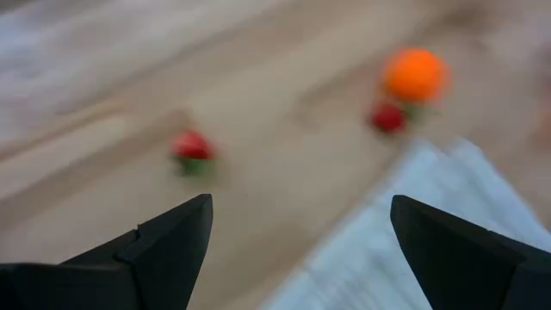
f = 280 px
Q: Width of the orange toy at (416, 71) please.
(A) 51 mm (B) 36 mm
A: A
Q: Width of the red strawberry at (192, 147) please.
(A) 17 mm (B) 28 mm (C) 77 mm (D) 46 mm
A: B
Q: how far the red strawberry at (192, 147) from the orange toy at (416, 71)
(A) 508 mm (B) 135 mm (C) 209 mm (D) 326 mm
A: C
